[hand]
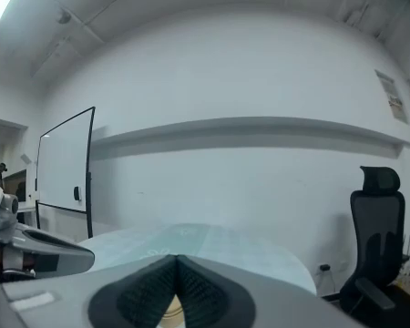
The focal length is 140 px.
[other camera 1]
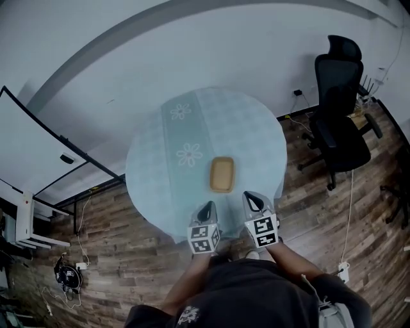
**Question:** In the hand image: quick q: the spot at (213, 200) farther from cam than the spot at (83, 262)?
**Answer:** yes

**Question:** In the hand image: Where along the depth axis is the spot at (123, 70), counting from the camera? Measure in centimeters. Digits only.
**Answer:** 116.2

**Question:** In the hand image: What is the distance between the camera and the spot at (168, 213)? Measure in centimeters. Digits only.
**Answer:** 102.9

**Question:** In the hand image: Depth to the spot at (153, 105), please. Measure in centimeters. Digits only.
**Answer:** 102.4

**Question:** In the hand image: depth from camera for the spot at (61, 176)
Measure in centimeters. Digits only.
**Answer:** 86.9

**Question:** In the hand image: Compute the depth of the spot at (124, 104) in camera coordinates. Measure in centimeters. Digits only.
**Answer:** 107.4

